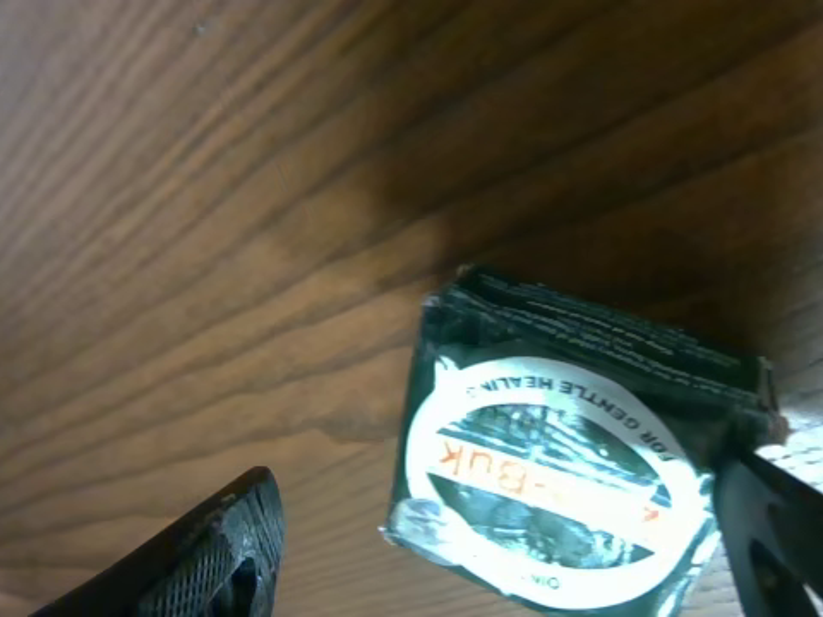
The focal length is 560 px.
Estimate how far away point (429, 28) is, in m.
0.109
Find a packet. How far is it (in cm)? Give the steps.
Location: (580, 408)
Endpoints: (406, 404), (710, 503)
Apparent span = sqrt((710 - 406)^2 + (503 - 404)^2) = 320 px
True span: about 5.9 cm
Depth = focal length * true span / apparent span = 560 * 5.9 / 320 = 10.3 cm
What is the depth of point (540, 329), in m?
0.100
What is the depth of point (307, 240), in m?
0.136
